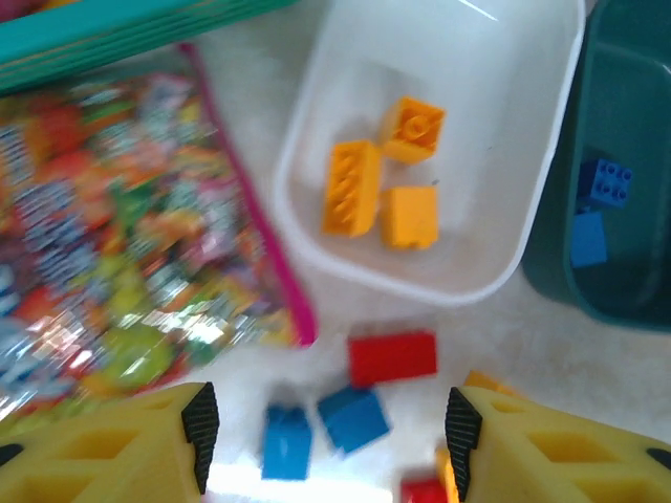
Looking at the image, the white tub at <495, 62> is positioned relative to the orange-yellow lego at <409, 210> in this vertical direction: up.
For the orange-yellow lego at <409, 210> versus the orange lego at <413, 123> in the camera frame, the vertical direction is down.
